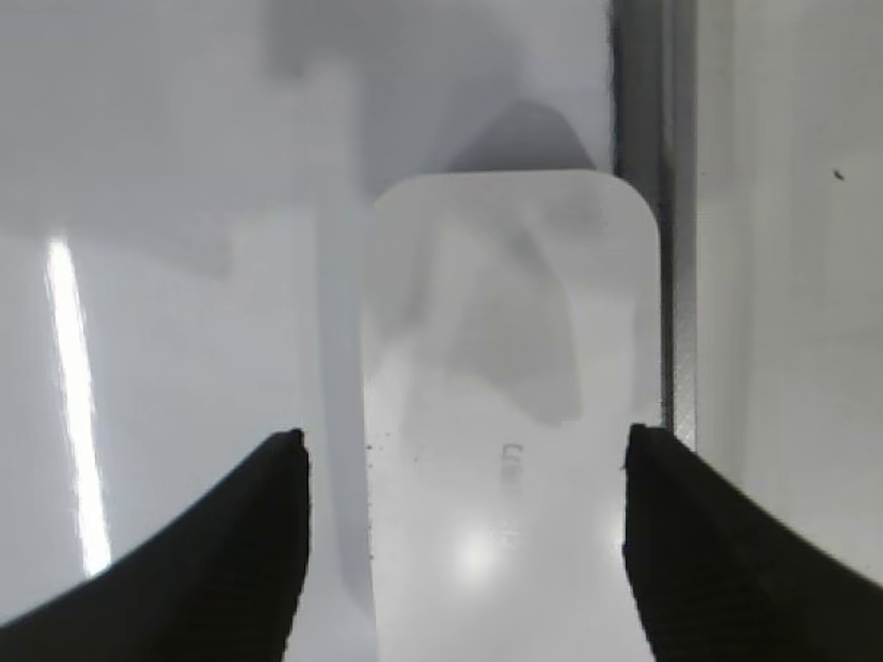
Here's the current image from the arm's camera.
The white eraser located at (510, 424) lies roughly 1.0 in from the fingertips.
